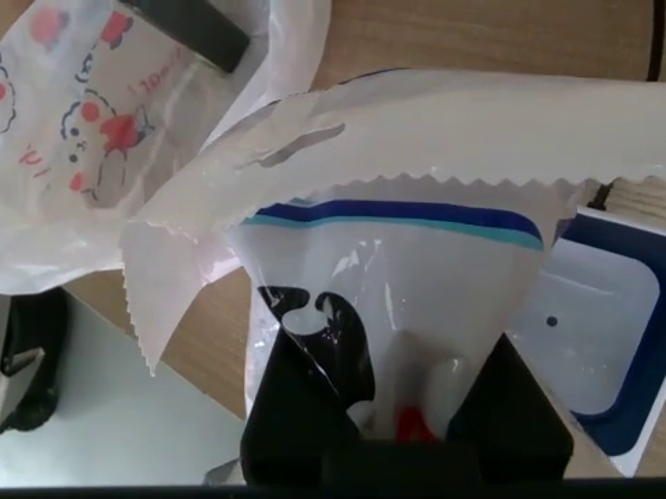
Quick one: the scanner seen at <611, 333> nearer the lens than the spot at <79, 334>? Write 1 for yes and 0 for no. 1
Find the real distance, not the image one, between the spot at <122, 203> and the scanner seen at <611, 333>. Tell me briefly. About 378 mm.
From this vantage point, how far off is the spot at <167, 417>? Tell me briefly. About 1369 mm.
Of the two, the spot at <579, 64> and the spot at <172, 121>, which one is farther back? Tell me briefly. The spot at <172, 121>, I'd say.
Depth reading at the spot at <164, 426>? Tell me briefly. Looks like 1370 mm.
